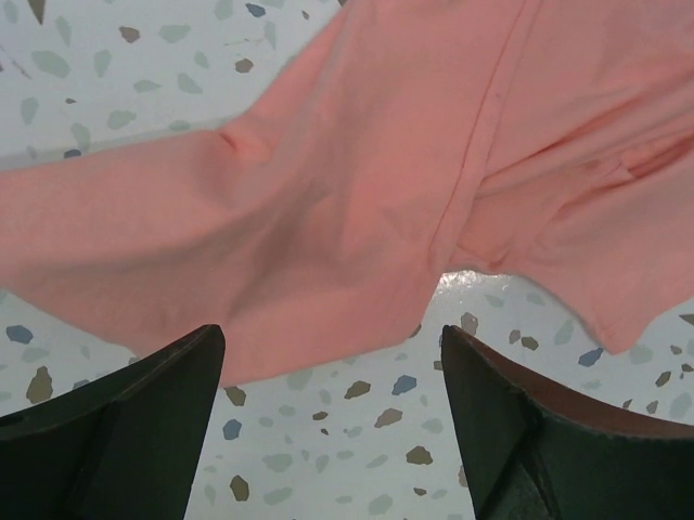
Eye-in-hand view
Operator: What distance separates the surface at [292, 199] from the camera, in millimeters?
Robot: 225 millimeters
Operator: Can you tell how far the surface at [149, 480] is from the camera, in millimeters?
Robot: 92 millimeters
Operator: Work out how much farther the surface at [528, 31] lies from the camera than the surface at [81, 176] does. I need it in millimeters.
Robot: 39 millimeters
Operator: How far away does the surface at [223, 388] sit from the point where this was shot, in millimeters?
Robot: 281 millimeters
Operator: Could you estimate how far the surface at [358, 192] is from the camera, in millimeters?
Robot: 250 millimeters
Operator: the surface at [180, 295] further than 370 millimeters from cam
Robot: no
